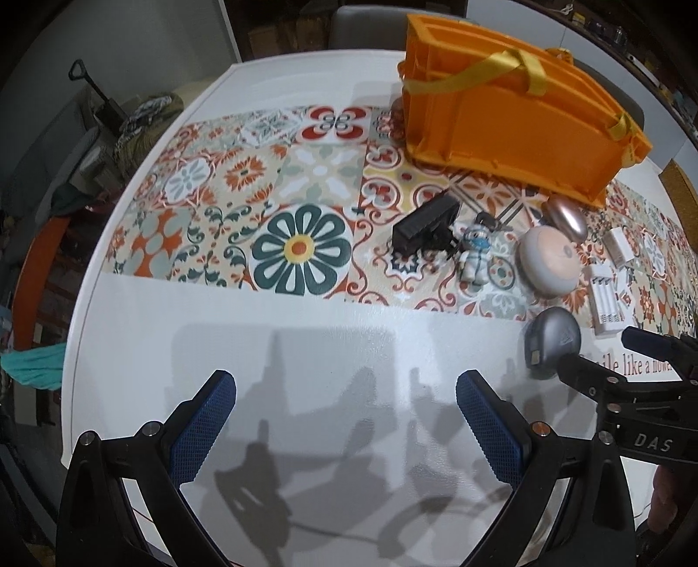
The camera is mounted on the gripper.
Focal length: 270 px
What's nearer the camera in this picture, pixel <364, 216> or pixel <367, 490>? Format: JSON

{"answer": "pixel <367, 490>"}

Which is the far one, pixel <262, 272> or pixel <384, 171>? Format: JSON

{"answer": "pixel <384, 171>"}

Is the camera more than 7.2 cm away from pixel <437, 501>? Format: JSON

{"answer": true}

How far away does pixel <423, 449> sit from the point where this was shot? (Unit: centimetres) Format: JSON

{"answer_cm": 16.7}

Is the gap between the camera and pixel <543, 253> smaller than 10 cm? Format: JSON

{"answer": false}

